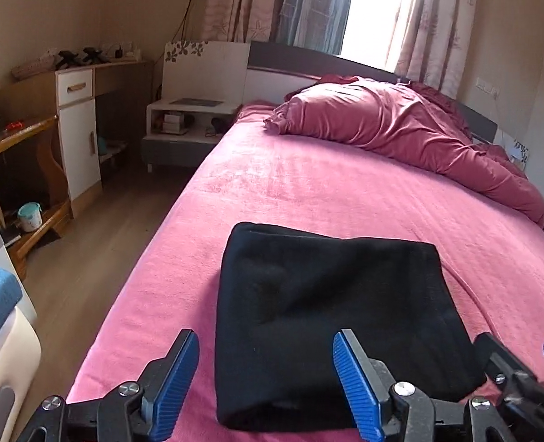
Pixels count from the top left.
Input: Of the black pants seen at [331, 318] and pixel [172, 282], which sits deeper in the scene?
Output: Pixel [172, 282]
Input: Out of the cabinet seen at [76, 132] and the white nightstand seen at [181, 123], which one is the farther away?
Output: The white nightstand
Input: Depth estimate for the crumpled maroon duvet seen at [417, 132], please.
Output: 1.012 m
Input: What's the distance from my viewpoint to the pink bed sheet seen at [317, 186]?
Output: 0.634 m
